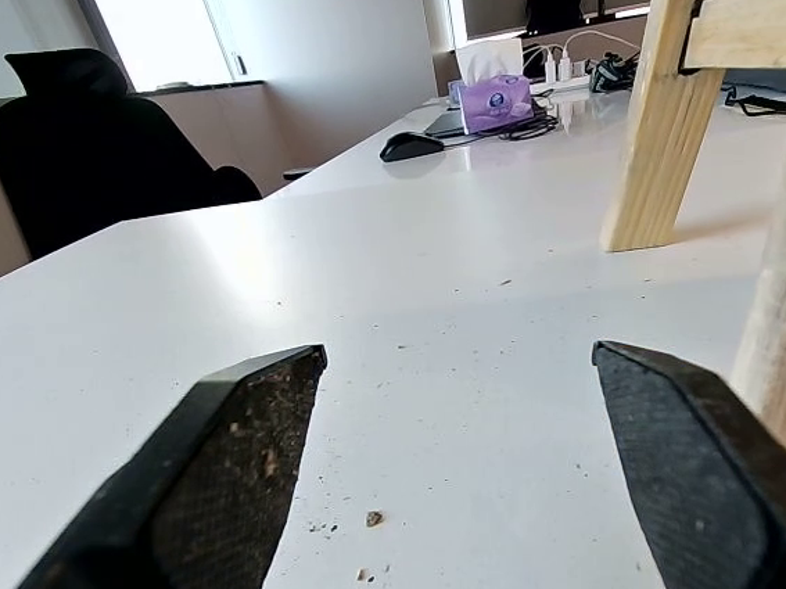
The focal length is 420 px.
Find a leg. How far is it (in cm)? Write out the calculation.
Position in the image: (673, 106)
Edge pixels: (633, 94), (708, 118)
Span in the image = sqrt((708 - 633)^2 + (118 - 94)^2) = 79 px
Real span: about 4.1 cm
Distance = focal length * real span / span in the image = 420 * 4.1 / 79 = 21.8 cm
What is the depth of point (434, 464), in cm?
15.2
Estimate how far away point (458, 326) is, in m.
0.234
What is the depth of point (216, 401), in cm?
6.6
